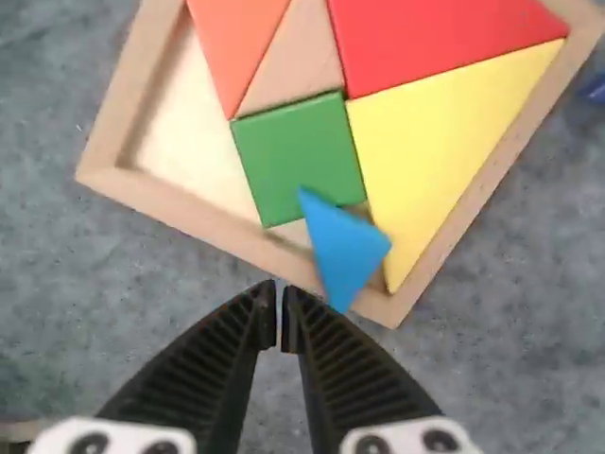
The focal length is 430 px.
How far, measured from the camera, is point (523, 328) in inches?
6.64

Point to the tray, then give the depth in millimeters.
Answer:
(105, 170), 131 millimeters

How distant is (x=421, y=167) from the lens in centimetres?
13.6

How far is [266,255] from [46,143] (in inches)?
3.06

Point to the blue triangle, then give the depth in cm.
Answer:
[342, 248], 13.7 cm

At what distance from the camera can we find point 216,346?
0.322ft

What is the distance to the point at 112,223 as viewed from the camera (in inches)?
5.70

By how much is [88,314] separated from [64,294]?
0.011 m

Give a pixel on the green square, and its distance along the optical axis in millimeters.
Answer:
(298, 156), 131 millimeters

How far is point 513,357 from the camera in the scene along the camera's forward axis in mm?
172

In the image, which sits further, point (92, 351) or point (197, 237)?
point (92, 351)

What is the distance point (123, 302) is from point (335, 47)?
11.3 cm

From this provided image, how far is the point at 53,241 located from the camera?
146 mm

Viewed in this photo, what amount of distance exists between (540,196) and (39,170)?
169mm

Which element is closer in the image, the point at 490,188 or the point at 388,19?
the point at 388,19

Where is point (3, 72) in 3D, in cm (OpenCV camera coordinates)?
(-9.3, -4.7, 12.8)

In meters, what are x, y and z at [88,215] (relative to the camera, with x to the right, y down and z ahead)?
(-0.075, -0.004, 0.143)

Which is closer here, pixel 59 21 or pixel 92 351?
pixel 59 21

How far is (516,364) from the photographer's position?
17.3 cm

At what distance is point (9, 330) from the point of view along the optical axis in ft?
0.510
